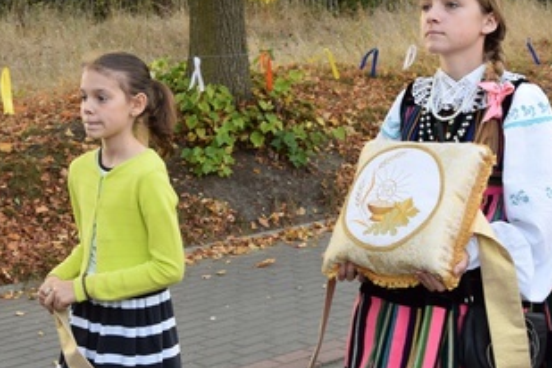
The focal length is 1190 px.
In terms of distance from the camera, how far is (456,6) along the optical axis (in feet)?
10.4

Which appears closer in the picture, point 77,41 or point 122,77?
point 122,77

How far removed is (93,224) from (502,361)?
1.43m

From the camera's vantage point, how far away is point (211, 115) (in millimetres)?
10516

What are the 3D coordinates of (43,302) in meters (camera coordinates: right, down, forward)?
(-0.71, 0.36, 3.67)

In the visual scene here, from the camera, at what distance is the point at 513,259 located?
3025mm

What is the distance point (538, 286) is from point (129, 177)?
1347 millimetres

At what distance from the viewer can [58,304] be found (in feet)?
11.9

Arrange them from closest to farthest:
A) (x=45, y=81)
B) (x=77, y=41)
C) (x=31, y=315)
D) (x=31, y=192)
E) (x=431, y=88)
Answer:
(x=431, y=88), (x=31, y=315), (x=31, y=192), (x=45, y=81), (x=77, y=41)

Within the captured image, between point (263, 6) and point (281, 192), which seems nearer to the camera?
point (281, 192)

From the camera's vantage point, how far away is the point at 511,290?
3.00 meters

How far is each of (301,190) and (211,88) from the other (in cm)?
122

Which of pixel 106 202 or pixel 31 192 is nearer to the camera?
pixel 106 202

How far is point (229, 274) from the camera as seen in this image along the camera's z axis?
841cm

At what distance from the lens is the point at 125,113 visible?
148 inches

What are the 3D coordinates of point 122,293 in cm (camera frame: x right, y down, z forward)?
(-47, 33, 365)

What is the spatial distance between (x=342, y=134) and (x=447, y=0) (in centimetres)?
791

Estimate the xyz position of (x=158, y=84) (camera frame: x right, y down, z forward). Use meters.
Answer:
(-0.39, -0.33, 3.94)

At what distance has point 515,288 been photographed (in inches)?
118

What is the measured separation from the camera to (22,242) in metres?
8.65

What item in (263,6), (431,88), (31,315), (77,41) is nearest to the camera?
(431,88)

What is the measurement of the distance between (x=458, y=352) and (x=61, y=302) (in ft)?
4.15

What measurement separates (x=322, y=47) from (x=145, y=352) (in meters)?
13.0
